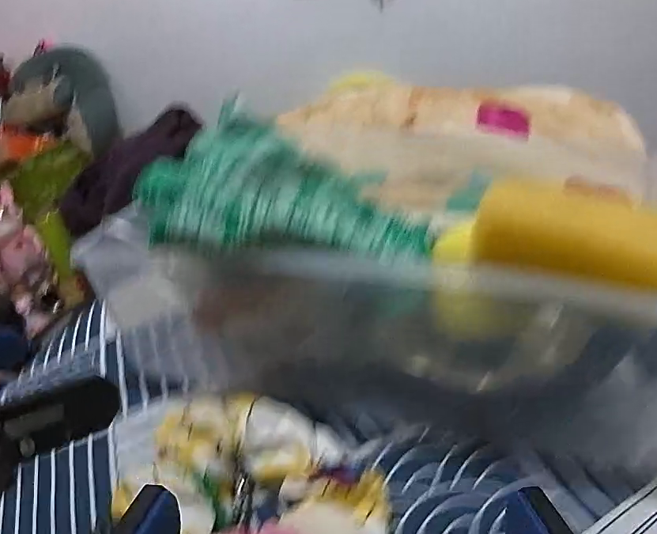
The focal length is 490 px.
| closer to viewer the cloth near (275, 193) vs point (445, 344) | point (445, 344) |
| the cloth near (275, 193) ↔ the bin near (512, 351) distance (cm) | 9 |
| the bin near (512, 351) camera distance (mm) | 129 |
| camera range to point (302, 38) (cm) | 145 |
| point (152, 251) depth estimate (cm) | 16 |
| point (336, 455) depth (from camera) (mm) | 157 |
